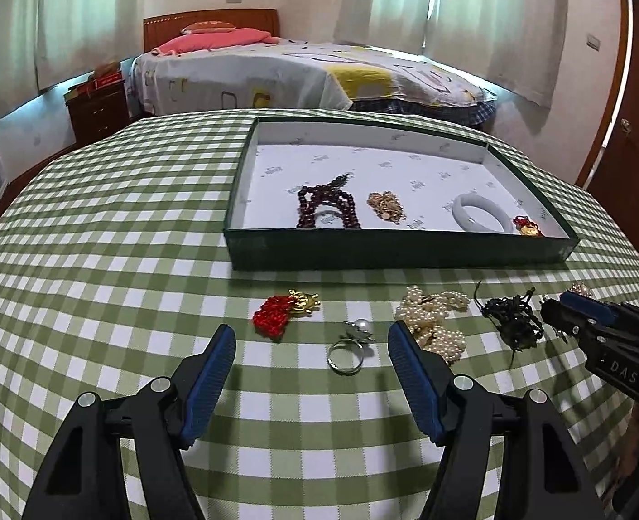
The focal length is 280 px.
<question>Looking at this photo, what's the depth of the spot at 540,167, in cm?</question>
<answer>126.6 cm</answer>
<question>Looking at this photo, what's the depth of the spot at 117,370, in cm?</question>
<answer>11.6 cm</answer>
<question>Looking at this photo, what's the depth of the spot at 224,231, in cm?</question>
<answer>14.9 cm</answer>
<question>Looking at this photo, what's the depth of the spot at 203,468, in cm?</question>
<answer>9.2 cm</answer>
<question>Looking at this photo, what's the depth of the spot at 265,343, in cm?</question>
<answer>14.3 cm</answer>
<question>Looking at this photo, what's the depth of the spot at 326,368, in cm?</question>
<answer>13.6 cm</answer>
